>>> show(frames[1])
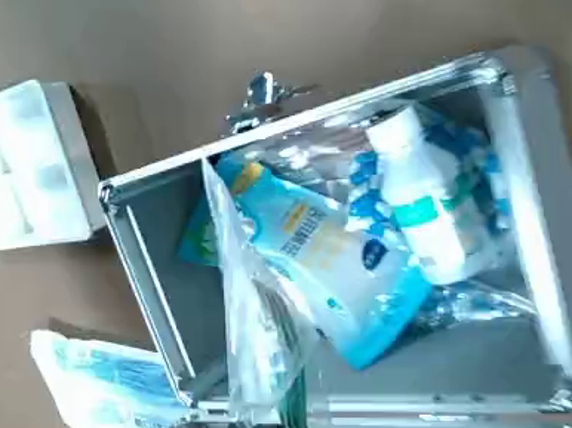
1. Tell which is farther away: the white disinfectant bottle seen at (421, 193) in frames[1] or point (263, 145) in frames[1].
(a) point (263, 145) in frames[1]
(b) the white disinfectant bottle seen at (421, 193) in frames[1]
(a)
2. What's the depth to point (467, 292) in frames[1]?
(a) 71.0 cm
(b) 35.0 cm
(b)
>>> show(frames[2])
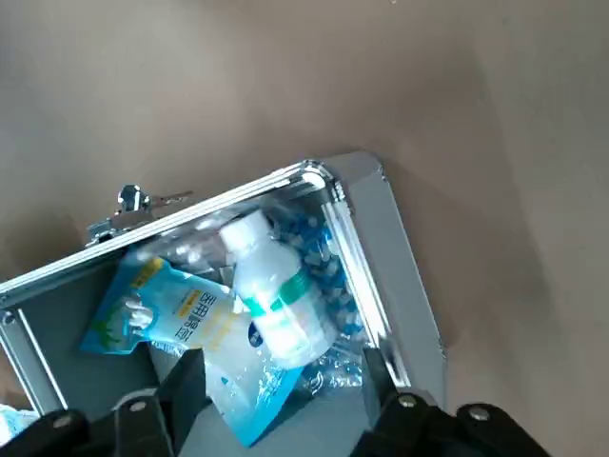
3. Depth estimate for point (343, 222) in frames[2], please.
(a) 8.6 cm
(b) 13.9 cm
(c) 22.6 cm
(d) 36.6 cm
(b)
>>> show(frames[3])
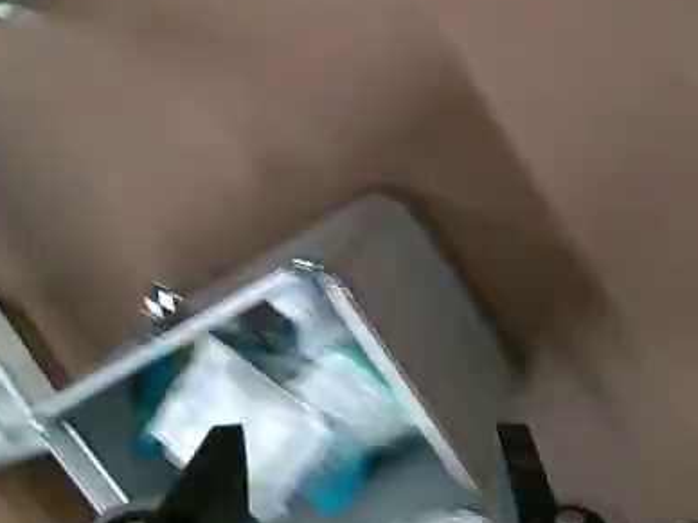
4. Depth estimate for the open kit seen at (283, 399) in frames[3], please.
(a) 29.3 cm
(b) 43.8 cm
(b)
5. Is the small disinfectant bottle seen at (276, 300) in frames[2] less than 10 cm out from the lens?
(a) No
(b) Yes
(a)
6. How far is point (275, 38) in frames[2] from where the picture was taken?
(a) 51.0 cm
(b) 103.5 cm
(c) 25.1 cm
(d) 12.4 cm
(c)
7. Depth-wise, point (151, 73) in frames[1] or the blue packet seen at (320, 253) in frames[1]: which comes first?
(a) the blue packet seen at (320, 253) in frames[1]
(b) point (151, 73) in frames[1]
(a)
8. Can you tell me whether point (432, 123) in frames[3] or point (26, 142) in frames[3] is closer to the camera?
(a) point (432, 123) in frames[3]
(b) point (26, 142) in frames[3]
(a)
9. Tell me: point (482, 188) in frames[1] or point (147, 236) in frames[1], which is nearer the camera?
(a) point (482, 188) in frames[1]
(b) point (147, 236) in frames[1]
(a)
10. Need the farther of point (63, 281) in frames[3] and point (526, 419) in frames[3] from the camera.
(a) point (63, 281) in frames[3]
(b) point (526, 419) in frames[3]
(a)
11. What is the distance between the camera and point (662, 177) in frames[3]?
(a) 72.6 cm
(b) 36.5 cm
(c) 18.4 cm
(b)
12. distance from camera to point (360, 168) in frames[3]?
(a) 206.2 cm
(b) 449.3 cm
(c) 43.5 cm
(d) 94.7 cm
(c)
